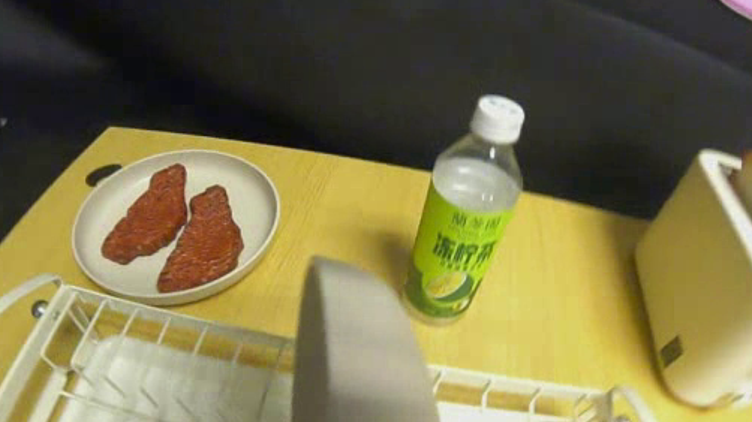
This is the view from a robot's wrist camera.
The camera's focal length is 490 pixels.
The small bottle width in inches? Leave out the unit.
2.2
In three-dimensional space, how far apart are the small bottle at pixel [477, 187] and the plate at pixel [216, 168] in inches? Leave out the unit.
11.8
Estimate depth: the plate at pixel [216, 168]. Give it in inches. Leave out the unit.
18.5
